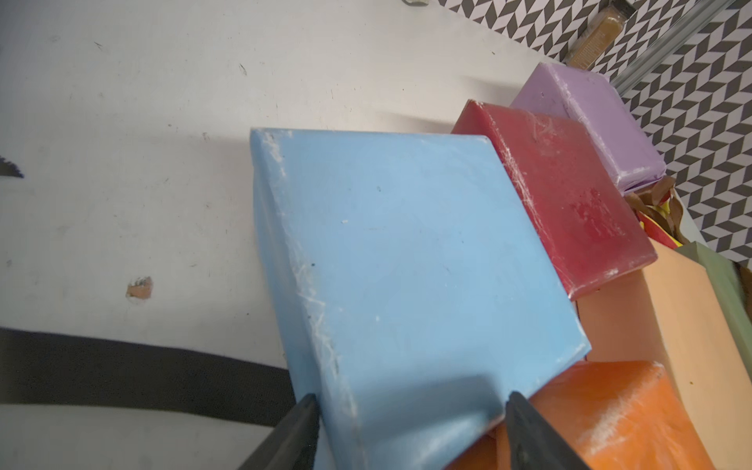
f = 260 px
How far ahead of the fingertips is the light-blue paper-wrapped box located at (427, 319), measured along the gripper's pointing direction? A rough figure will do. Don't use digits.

Two centimetres.

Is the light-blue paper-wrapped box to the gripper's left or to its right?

Right.

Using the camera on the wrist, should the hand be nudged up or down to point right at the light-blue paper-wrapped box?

Up.

